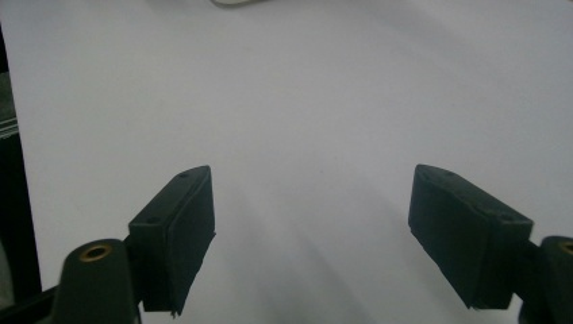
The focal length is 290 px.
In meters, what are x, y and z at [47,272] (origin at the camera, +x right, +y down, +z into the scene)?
(-0.108, 0.050, 0.132)

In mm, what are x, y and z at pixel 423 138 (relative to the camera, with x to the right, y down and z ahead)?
(87, -15, 184)

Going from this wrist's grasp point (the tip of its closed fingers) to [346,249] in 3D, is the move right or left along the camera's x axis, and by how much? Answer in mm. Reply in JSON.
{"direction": "right", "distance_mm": 20}

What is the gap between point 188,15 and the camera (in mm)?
274

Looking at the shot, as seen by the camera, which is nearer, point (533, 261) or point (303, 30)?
point (533, 261)

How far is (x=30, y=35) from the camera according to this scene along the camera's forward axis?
24.7 cm

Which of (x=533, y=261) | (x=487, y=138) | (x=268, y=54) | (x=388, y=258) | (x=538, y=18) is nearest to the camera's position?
(x=533, y=261)

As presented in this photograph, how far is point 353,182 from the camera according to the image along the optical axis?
0.16 metres

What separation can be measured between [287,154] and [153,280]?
0.384 feet

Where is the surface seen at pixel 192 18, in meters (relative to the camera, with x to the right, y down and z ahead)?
(-0.086, -0.135, 0.272)

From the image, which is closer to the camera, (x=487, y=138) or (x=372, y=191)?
(x=372, y=191)

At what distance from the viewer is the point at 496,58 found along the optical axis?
0.24 metres

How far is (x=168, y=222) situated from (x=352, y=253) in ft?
0.32

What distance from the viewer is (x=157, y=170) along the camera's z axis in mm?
167

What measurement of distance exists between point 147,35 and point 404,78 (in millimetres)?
216

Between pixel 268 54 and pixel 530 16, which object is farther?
pixel 530 16

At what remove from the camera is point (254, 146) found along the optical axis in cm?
17.8

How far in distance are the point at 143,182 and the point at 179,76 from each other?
9.5cm

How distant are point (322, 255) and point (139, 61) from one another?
20.3 cm

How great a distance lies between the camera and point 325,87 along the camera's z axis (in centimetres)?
21.4

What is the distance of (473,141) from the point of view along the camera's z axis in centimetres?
18.4

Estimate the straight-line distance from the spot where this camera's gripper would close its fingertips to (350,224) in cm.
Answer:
4.8

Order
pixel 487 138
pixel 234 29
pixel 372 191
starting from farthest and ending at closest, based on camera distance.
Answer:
pixel 234 29 > pixel 487 138 > pixel 372 191

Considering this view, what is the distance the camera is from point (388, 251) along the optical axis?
0.14 m

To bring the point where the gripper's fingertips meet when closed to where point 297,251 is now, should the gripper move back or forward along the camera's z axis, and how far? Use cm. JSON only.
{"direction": "forward", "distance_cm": 2.7}

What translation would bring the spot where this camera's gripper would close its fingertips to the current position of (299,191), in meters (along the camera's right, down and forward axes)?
(-0.001, 0.007, 0.047)

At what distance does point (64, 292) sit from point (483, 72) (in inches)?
11.02
